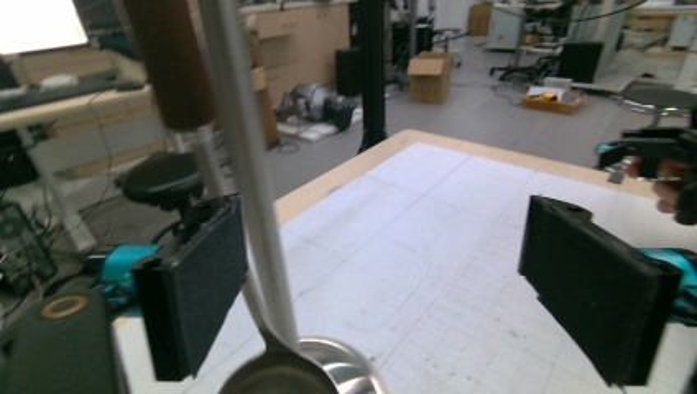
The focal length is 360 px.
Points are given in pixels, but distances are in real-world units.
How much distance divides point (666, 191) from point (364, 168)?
0.465 m

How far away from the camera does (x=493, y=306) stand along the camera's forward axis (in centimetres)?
39.2

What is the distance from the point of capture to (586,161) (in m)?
2.111

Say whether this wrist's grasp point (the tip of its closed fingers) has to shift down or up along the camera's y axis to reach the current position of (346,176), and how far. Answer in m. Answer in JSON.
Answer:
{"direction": "up", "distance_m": 0.048}

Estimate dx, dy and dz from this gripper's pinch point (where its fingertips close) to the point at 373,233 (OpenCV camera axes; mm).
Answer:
(27, 46, 403)

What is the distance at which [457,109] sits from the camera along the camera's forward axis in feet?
10.111

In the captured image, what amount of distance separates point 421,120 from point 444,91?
1.813 ft

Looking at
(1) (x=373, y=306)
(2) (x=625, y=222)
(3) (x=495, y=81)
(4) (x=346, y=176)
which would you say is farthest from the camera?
(3) (x=495, y=81)

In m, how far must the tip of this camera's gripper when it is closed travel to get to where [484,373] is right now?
0.286

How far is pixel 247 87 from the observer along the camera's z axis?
0.511 ft

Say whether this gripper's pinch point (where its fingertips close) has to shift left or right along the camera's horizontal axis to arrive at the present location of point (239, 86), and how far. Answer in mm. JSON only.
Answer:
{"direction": "left", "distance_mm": 57}

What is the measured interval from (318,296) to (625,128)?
297.5cm

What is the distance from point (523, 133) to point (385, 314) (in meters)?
2.518

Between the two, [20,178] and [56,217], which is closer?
[56,217]

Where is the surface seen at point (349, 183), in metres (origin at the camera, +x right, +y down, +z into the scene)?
(0.001, -0.026, 0.655)

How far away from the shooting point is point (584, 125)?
260.8 cm

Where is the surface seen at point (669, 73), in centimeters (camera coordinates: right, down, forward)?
(315.8, -122.3, 348.8)

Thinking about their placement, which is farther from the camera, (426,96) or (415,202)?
(426,96)

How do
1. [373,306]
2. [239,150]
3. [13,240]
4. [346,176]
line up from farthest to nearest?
1. [13,240]
2. [346,176]
3. [373,306]
4. [239,150]

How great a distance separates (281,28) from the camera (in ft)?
8.950

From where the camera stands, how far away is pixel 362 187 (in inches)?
25.02

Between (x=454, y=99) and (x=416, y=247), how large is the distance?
3147 mm

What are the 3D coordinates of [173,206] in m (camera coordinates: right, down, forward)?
(-0.594, 0.030, 1.205)

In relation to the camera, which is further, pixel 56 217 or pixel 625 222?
pixel 56 217

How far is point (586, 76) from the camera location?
332.5 cm

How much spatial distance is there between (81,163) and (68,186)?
54.6cm

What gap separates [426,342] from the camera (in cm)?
35.7
